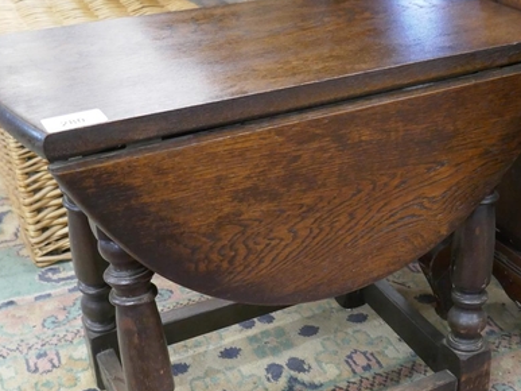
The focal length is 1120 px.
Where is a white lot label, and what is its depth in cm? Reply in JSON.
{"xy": [73, 120], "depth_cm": 101.0}
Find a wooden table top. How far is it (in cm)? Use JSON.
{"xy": [241, 64], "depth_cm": 114.5}
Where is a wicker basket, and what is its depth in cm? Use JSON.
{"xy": [35, 16], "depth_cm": 197.9}
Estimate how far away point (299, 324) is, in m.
1.64
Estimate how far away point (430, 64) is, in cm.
112.4
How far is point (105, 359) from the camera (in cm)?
143.0
